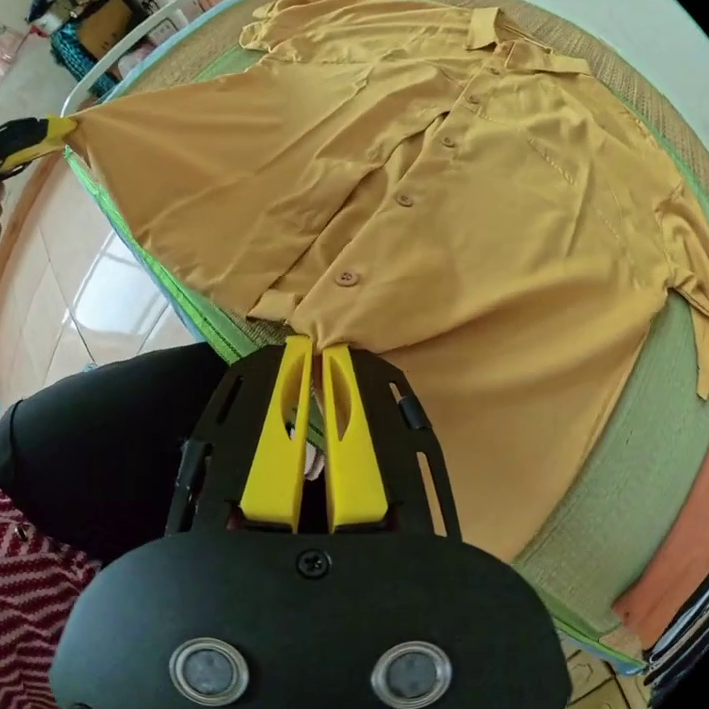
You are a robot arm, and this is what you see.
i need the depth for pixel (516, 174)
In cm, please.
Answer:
22.8 cm.
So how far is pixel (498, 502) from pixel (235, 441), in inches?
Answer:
8.6 in.
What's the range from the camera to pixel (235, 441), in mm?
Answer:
71 mm.
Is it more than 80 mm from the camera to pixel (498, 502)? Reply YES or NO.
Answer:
YES.
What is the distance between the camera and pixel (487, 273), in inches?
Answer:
8.3 in.
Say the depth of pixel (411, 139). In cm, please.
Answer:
23.4 cm.
